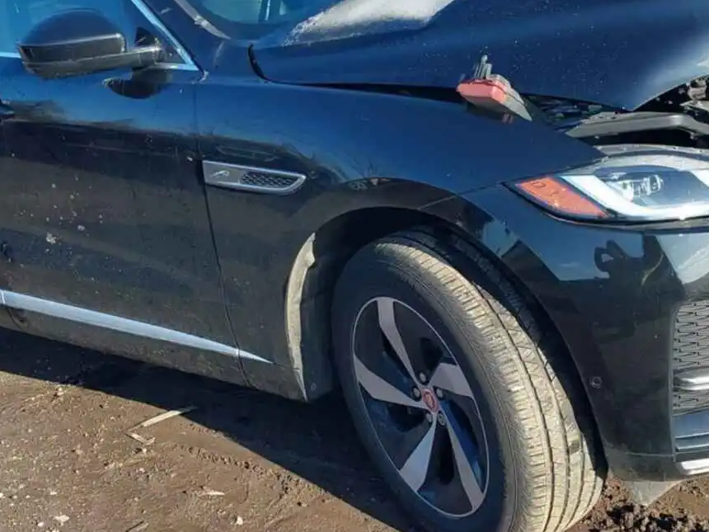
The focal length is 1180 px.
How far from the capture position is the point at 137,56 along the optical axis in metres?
3.40

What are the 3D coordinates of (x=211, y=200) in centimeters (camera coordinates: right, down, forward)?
(-41, -19, 335)

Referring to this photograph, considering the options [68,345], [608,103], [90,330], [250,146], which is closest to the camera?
[608,103]

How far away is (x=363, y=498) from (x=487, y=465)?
0.73 m

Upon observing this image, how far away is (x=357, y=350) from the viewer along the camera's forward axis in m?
3.18

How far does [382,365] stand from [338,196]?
475mm

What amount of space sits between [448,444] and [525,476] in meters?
0.29

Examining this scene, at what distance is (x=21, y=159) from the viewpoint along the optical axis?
391cm

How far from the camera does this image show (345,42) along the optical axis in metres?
3.16

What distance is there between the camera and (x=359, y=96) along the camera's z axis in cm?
301

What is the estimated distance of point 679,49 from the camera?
2.71 meters

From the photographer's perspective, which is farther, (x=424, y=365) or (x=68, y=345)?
(x=68, y=345)

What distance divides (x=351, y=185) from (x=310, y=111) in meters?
0.25

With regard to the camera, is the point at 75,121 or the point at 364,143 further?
the point at 75,121

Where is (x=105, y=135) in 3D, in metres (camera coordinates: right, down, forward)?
(-0.76, -0.40, 3.58)

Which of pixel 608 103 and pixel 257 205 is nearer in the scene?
pixel 608 103

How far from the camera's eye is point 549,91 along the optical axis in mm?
2777

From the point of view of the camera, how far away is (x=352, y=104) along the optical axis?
3007 mm

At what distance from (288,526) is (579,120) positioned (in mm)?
1488

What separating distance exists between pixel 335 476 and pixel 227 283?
736mm

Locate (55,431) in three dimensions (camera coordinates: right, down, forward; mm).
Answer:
(-1096, 606, 4357)

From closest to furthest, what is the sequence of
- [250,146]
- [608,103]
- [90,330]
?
1. [608,103]
2. [250,146]
3. [90,330]

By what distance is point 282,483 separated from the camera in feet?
12.1
